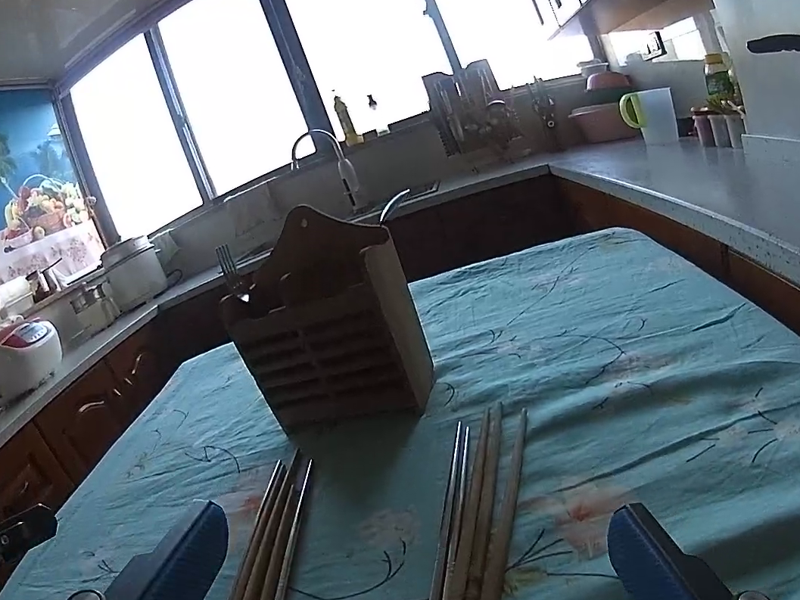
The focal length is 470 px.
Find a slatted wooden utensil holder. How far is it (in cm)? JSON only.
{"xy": [327, 334], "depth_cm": 36.0}
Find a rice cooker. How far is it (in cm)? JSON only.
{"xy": [133, 265], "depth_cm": 172.5}
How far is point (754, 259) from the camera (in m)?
0.365
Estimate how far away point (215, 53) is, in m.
1.720
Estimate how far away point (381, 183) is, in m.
1.765
